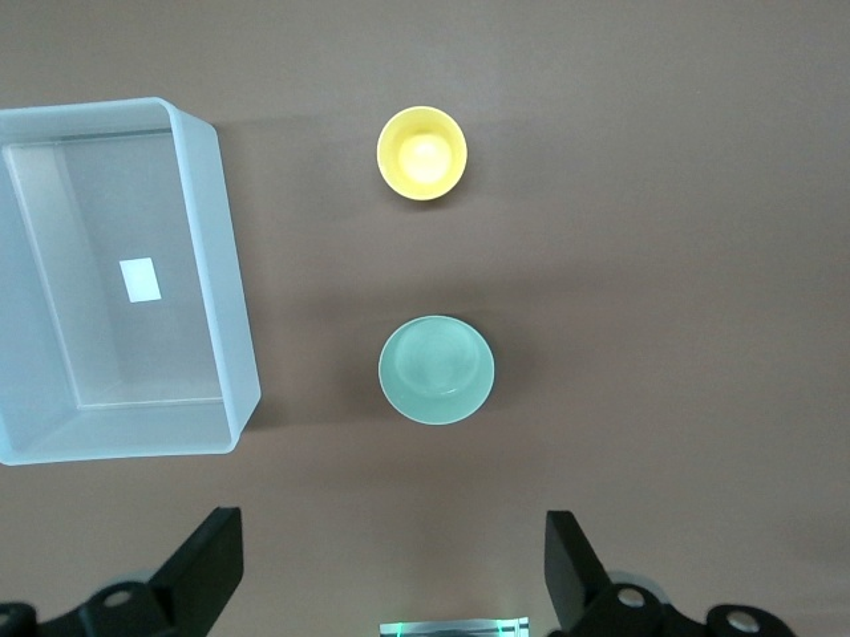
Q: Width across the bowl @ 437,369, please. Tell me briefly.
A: Just about 123 millimeters.
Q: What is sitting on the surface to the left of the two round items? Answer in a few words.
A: A translucent plastic bin
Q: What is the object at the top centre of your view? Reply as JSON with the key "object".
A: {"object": "yellow bowl"}
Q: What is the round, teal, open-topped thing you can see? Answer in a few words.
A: A small bowl
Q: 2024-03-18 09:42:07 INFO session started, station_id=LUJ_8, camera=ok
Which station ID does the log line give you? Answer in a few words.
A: LUJ_8
